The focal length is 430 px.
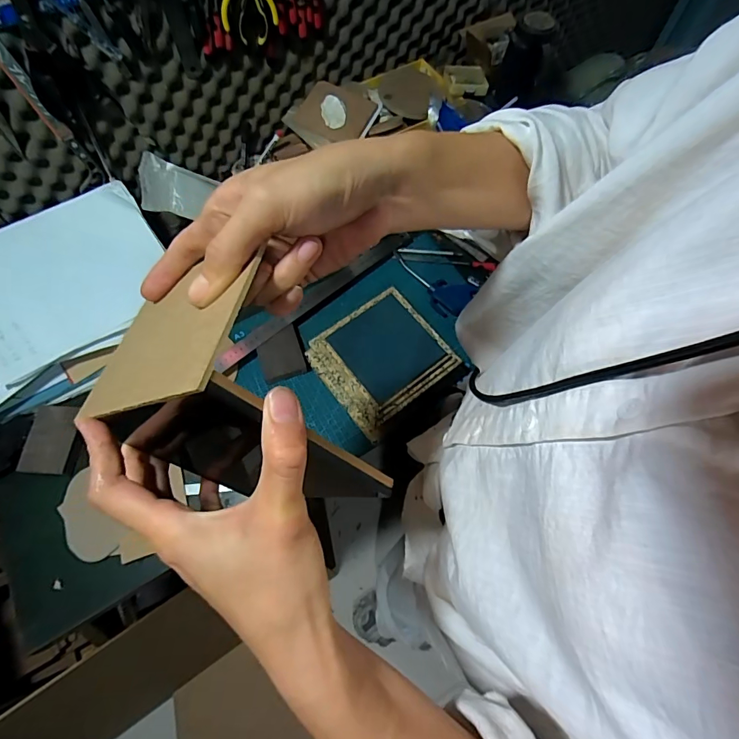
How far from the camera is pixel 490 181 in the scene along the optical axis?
250 millimetres

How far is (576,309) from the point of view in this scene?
8.93 inches

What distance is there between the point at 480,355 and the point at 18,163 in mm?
717

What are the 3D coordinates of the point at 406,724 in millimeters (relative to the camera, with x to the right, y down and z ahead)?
(17, 167, 219)

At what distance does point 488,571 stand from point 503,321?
20.6 cm

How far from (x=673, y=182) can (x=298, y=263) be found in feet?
0.635

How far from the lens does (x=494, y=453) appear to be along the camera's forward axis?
0.302 metres

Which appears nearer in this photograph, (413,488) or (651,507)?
(651,507)

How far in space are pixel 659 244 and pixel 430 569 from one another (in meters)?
0.290

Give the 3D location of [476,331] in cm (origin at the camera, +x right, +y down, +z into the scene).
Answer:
(10.4, -4.0, 41.8)

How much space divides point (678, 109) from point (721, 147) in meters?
0.031

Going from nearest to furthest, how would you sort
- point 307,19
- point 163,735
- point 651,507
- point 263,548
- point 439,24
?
point 651,507, point 263,548, point 307,19, point 439,24, point 163,735

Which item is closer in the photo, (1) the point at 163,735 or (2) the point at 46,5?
(2) the point at 46,5

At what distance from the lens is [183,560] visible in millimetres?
202

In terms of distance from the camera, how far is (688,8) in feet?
4.011

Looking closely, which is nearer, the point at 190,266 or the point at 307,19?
the point at 190,266

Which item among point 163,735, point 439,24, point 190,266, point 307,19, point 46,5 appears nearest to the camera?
point 190,266

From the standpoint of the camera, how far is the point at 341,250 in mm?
236

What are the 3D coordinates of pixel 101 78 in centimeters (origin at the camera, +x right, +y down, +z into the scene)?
(-38.0, -41.3, 56.1)

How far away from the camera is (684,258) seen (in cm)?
17.7

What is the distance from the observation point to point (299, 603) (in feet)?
0.636

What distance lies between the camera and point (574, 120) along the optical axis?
0.879 feet

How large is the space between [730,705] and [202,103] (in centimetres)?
86.0
